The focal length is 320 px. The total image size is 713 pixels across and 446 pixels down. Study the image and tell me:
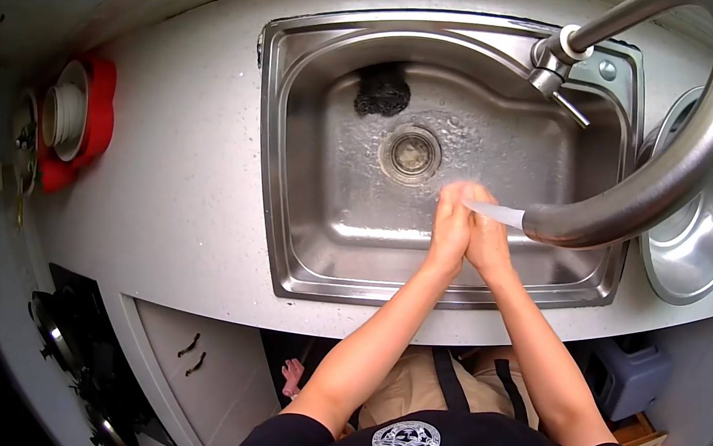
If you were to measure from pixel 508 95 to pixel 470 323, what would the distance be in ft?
1.368

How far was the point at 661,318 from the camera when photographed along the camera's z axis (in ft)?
1.289

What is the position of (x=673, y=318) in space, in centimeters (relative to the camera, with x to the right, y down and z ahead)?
(63.9, 20.7, 38.9)

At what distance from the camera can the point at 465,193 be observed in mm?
391

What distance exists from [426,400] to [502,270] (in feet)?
0.827

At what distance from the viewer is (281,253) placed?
49.5 centimetres

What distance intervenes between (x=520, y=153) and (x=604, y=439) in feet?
1.655

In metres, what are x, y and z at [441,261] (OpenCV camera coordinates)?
(0.097, 0.046, 0.361)

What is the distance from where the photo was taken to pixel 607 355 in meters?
0.862

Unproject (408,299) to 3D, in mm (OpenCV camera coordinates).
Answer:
(59, 89, 362)

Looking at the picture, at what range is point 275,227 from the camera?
1.577ft

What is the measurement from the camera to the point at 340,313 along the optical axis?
503mm

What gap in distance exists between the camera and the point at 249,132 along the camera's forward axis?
451mm

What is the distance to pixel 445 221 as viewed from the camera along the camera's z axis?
1.230ft

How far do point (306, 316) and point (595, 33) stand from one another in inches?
21.86

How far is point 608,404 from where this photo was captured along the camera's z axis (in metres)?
0.851

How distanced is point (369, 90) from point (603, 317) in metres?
0.592

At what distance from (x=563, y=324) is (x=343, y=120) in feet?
1.787
